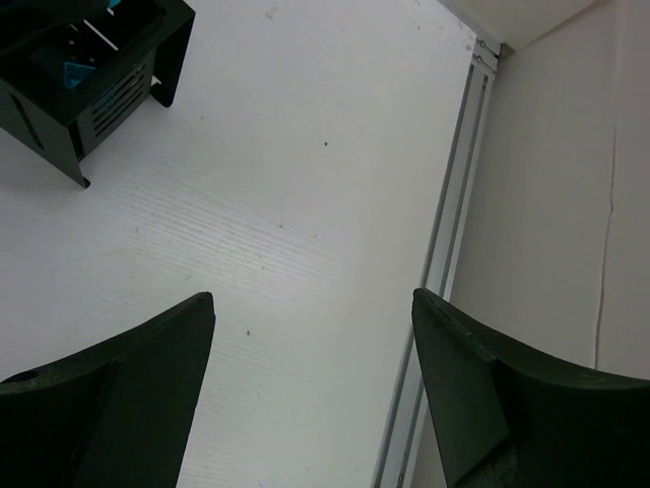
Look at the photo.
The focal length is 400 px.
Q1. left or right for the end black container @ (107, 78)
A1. left

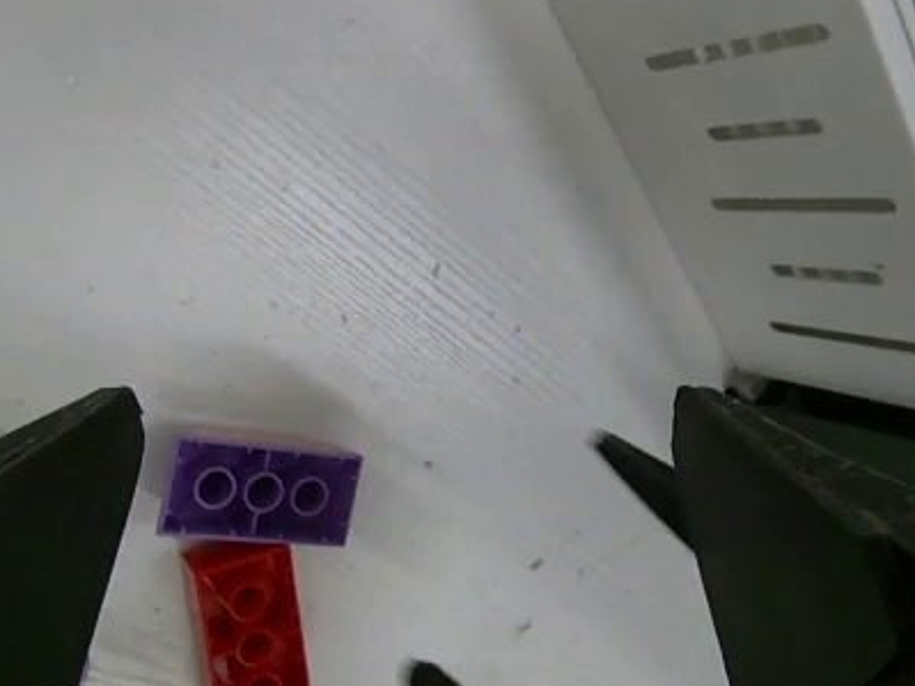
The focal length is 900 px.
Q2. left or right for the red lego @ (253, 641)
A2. left

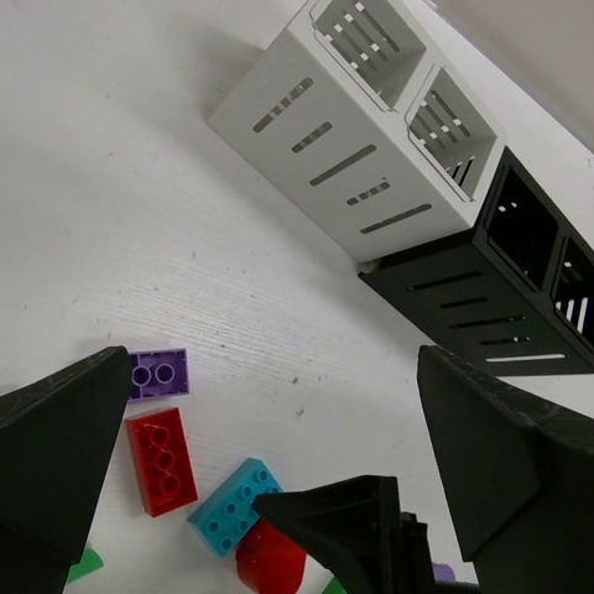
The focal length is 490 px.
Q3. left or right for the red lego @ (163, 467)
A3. left

